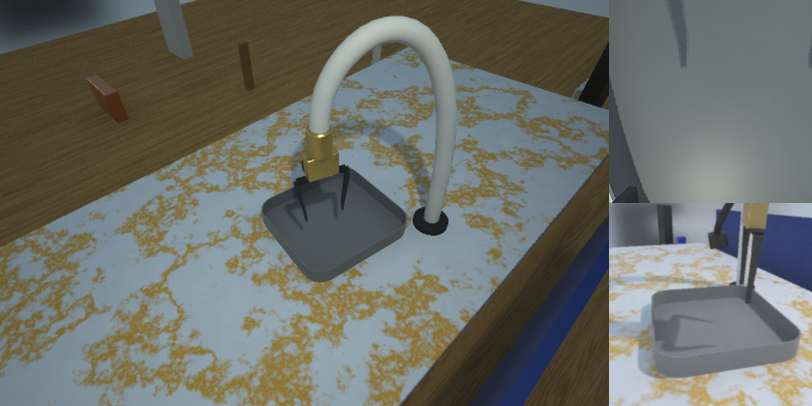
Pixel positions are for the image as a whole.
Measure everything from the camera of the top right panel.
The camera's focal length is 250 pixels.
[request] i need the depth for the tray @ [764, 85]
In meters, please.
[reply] 0.19 meters.
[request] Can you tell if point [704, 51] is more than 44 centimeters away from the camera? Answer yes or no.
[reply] No.
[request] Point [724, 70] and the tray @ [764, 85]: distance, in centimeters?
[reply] 3 centimeters.
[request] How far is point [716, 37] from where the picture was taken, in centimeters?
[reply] 19 centimeters.
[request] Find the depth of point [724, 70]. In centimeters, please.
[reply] 19 centimeters.
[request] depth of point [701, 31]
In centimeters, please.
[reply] 19 centimeters.
